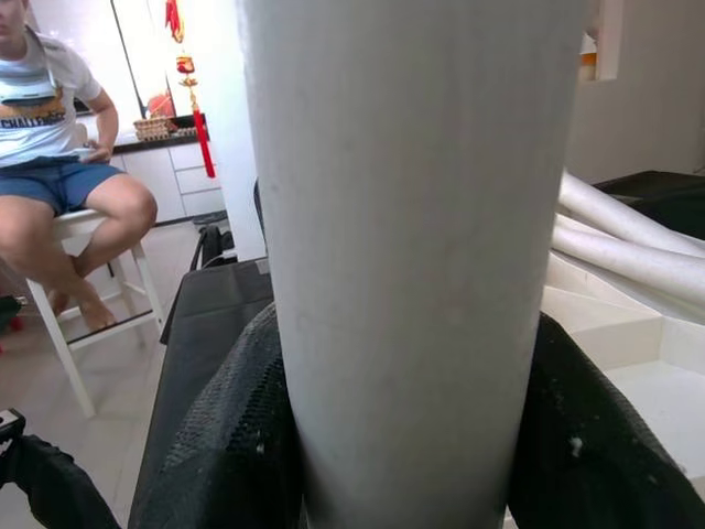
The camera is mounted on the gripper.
- How far is point x=513, y=454 away from point x=237, y=285? (in centimetres)
= 47.3
- Looking at this photo, is point x=250, y=382 farther from the camera than point x=237, y=285? Answer yes or no.
= No
- Distance of point x=294, y=444 relative to point x=307, y=492? (in centimetres)
= 0.9
- What distance is point x=181, y=453 from the camera at? (in centimetres)
= 5.5
